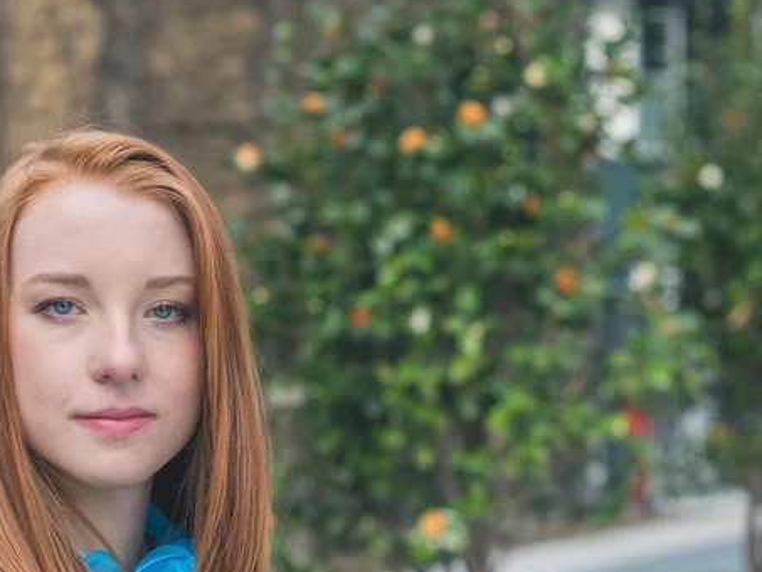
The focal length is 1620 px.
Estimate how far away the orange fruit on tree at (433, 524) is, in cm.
366.8
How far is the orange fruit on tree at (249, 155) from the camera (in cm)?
397.7
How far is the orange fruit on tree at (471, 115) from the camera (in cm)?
369.7
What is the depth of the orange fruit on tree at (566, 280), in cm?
379.1
